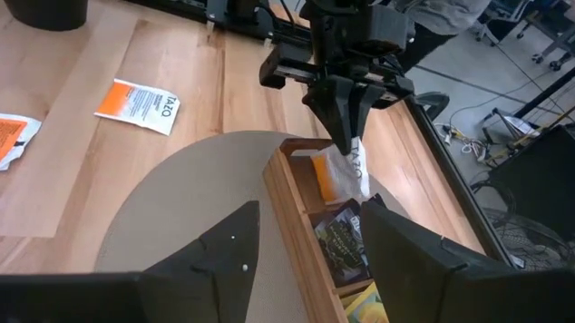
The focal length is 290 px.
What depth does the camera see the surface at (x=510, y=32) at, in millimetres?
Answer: about 4830 mm
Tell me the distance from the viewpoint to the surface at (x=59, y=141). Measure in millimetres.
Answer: about 290 mm
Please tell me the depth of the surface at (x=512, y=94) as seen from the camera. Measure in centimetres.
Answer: about 360.3 cm
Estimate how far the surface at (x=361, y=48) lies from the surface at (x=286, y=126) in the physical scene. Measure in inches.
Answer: about 6.5 in
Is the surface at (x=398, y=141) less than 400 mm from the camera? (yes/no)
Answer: no
